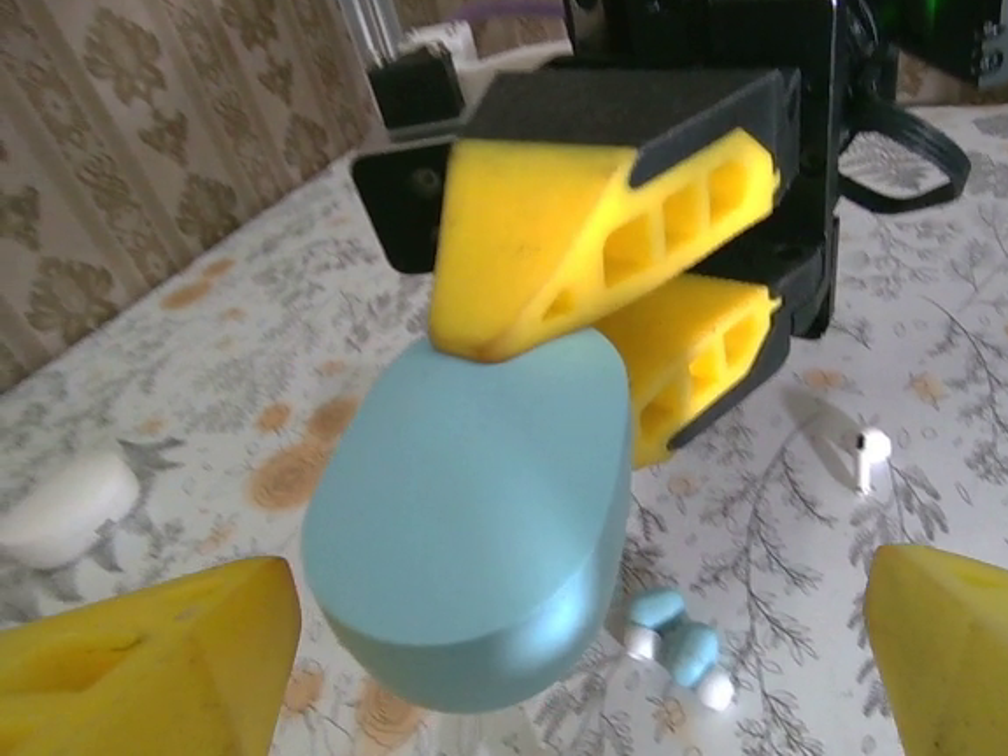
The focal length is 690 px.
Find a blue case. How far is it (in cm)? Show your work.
Location: (474, 511)
Edges: (467, 362), (467, 713)
Apparent size = 713 - 362 = 351 px
Physical size ≈ 4.6 cm
Distance from the camera = focal length × physical size / apparent size = 690 × 4.6 / 351 = 9.0 cm
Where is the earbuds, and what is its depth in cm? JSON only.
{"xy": [681, 642], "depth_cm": 22.8}
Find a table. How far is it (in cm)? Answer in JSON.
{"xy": [982, 370], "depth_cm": 31.9}
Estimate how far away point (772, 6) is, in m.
0.13
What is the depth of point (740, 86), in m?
0.11
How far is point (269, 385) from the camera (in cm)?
41.6
